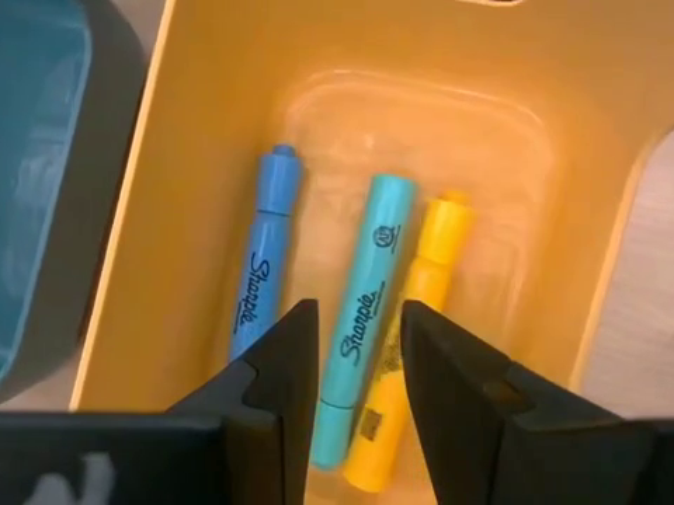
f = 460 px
Prompt: Work out how far the teal marker near <365, 288> is from the surface at <587, 277>. Report lengths in cm. Answer in JSON.
Response: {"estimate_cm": 7.1}

Prompt: Find a blue marker and give the pixel. Answer in JSON.
Response: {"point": [264, 253]}

Prompt: How far off is the surface at <311, 80> from whoever took this picture, in cm? Answer in JSON.
Response: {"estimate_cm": 18.8}

Prompt: How far does the surface at <204, 375> lie from the point of view of this shot, in cm? Answer in JSON.
Response: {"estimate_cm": 19.1}

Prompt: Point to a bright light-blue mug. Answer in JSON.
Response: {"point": null}

Prompt: Locate the yellow bin with one point. Answer in JSON.
Response: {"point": [173, 169]}

